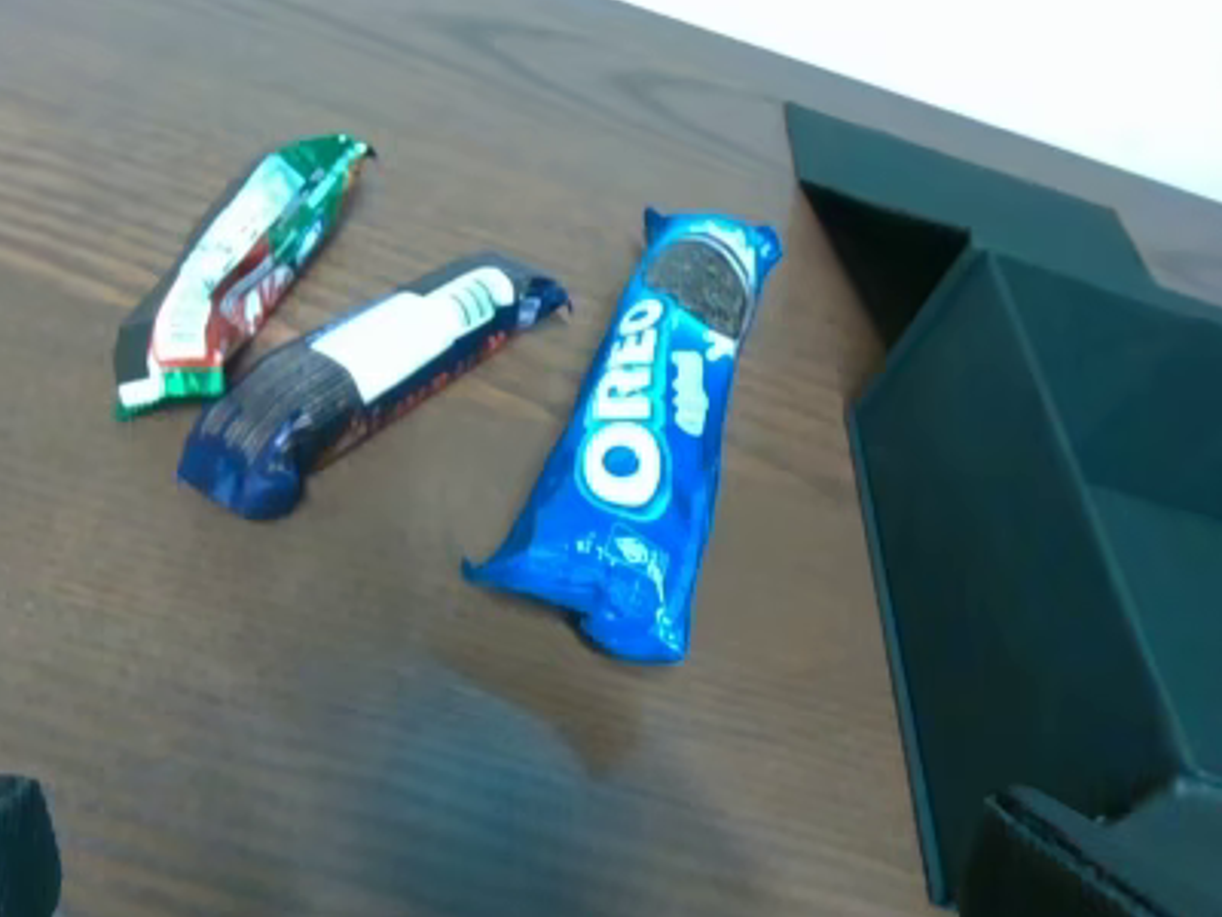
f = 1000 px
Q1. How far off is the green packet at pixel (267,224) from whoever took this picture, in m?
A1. 0.301 m from the camera.

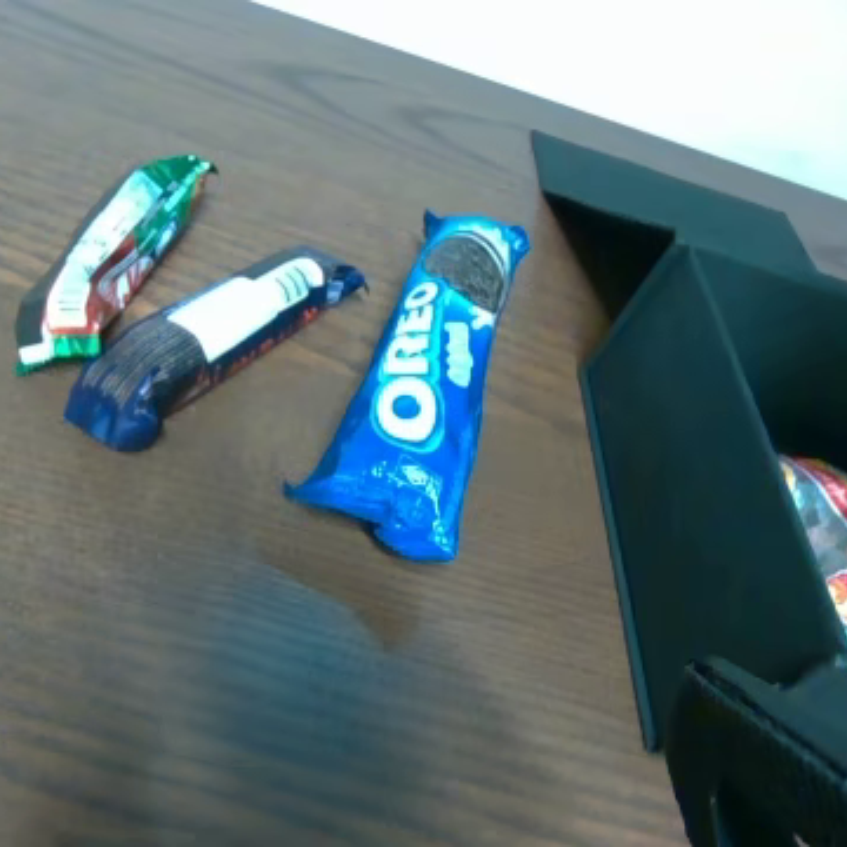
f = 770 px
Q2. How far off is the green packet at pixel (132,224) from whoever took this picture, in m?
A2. 0.301 m from the camera.

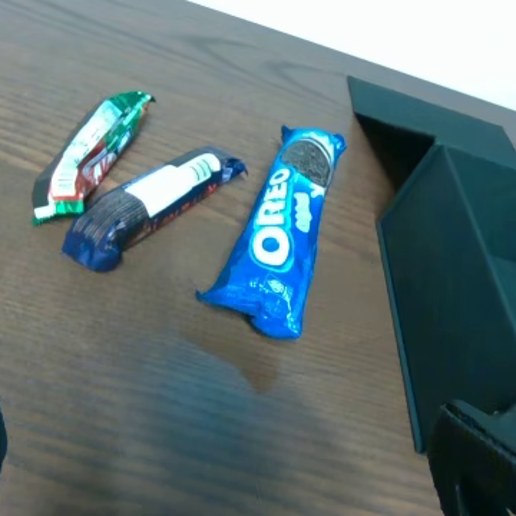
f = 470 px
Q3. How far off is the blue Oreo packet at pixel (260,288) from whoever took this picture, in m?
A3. 0.248 m from the camera.

